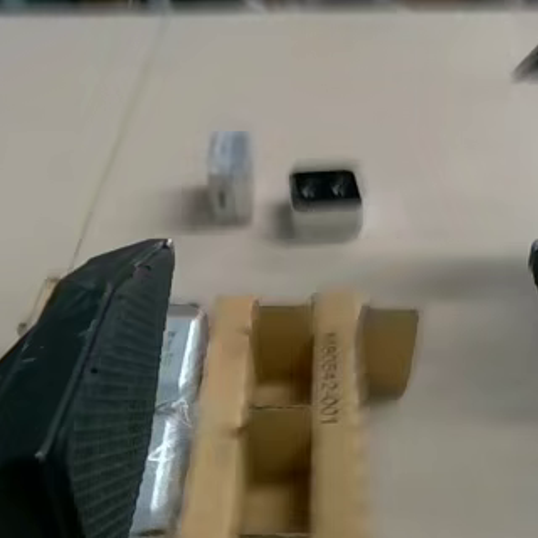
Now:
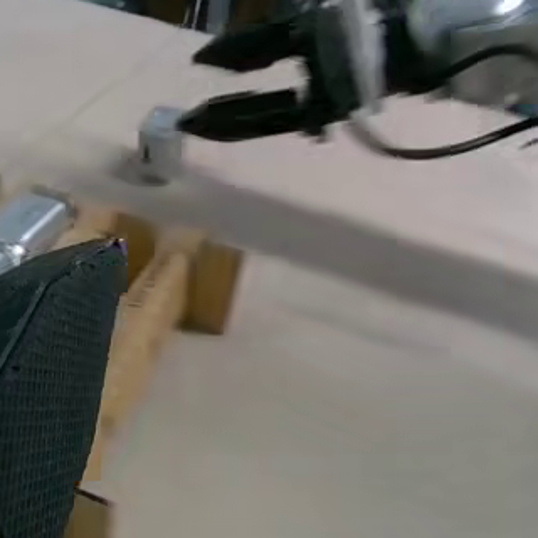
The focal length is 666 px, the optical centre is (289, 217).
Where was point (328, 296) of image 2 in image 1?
[485, 306]
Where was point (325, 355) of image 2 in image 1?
[521, 383]
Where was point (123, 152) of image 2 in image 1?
[184, 194]
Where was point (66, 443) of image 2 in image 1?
on the gripper
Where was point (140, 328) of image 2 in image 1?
[359, 452]
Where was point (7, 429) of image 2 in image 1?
on the gripper
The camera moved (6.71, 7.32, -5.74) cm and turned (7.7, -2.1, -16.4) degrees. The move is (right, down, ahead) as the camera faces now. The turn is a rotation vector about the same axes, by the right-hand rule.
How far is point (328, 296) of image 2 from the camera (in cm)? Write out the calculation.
Match in image 1: (485, 306)
Lens distortion: small
Corrected for the turn = (485, 306) rotated by (-7.7, 2.1, 16.4) degrees = (471, 458)
Disparity in y = 458 - 296 = 162 px
Pixels from centre = 458 - 217 = 241 px
Depth = (focal length * move down - pixels from centre * move ahead) / disparity = (666 * 7.32 - 241 * (-5.74)) / 162 = (4875.12 - (-1383.34)) / 162 = 6258.46 / 162 = 38.6 cm
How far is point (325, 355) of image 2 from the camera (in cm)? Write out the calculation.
Match in image 1: (521, 383)
Lens distortion: small
Corrected for the turn = (521, 383) rotated by (-7.7, 2.1, 16.4) degrees = (488, 551)
Disparity in y = 551 - 355 = 196 px
Pixels from centre = 551 - 217 = 334 px
Depth = (focal length * move down - pixels from centre * move ahead) / disparity = (666 * 7.32 - 334 * (-5.74)) / 196 = (4875.12 - (-1917.16)) / 196 = 6792.28 / 196 = 34.7 cm
